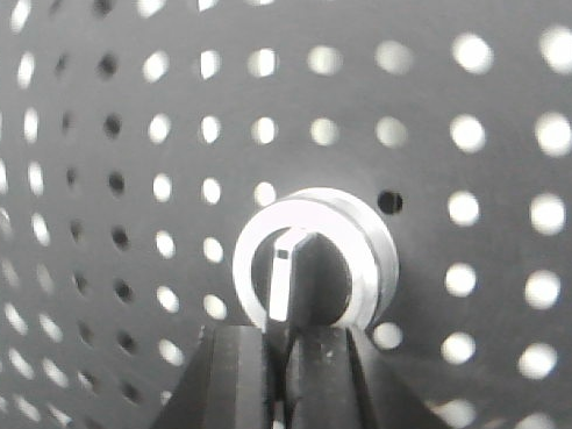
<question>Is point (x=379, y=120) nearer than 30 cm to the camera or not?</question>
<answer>yes</answer>
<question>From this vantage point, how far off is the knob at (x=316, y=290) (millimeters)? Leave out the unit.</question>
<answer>123</answer>
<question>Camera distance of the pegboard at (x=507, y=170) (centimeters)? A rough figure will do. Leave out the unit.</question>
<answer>12</answer>
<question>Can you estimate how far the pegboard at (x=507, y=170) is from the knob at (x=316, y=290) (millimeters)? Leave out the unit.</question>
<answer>48</answer>
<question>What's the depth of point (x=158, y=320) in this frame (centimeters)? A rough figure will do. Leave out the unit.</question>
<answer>17</answer>
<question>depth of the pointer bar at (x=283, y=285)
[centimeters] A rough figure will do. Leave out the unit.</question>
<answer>11</answer>
